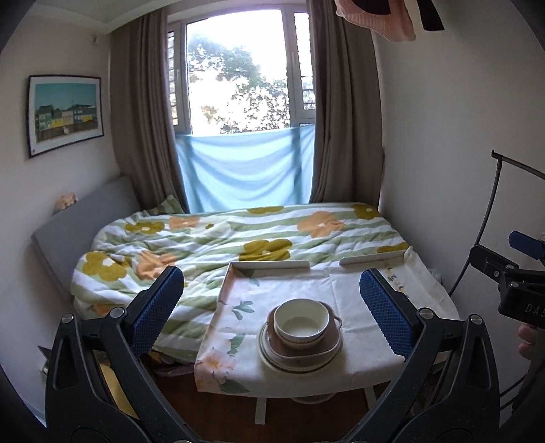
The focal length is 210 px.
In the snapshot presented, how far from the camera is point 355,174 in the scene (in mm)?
1517

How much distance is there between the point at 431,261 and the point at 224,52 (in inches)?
78.50

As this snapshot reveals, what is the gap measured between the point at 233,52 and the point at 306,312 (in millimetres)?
1755

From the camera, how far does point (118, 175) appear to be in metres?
1.37

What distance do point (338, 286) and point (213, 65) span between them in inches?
67.05

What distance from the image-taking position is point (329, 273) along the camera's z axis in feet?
1.99

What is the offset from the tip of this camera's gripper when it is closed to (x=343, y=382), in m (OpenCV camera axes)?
(0.141, 0.315, 0.166)

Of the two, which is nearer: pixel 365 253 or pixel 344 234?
pixel 365 253

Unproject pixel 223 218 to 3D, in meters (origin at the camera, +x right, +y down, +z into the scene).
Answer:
(-0.318, 0.060, 1.325)

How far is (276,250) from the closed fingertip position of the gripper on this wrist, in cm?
92.8

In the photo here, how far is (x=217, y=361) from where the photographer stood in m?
0.36

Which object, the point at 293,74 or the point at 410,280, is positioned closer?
the point at 410,280

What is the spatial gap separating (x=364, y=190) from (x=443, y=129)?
86.1 cm

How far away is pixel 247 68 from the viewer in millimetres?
1364

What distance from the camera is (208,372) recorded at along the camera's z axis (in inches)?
13.05

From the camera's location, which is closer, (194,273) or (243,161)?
(194,273)

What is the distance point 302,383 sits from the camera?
305 millimetres

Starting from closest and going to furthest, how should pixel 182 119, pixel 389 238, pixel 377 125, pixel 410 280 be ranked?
pixel 410 280
pixel 389 238
pixel 377 125
pixel 182 119

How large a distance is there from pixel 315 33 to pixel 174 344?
1.90m

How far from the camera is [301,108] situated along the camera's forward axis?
148.4 centimetres

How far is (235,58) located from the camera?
132.2 centimetres

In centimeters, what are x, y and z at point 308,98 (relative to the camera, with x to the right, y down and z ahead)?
(27.1, -85.4, 145.6)

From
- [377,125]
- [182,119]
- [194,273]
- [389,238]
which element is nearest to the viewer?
[194,273]

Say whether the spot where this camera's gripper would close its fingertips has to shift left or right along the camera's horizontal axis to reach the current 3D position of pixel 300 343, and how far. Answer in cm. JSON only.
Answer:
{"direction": "right", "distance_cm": 5.0}

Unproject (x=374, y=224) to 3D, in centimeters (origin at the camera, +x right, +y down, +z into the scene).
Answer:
(61.7, 9.4, 117.8)

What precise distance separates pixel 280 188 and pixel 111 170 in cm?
140.9

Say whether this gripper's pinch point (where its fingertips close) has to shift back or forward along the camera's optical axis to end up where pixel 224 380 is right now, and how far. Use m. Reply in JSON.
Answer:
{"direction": "forward", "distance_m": 0.188}
